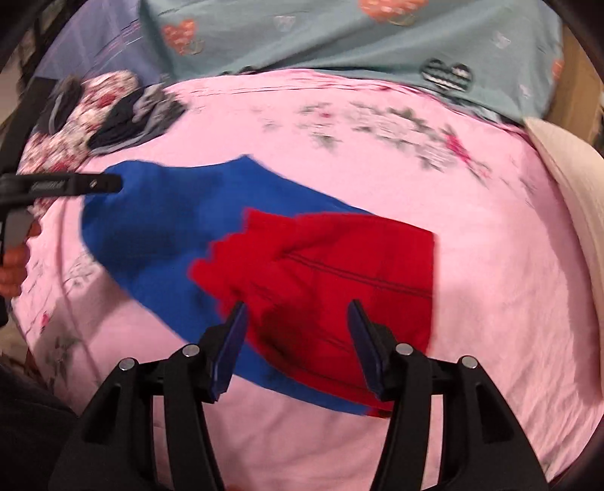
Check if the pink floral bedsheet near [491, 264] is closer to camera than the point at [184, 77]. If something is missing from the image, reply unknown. yes
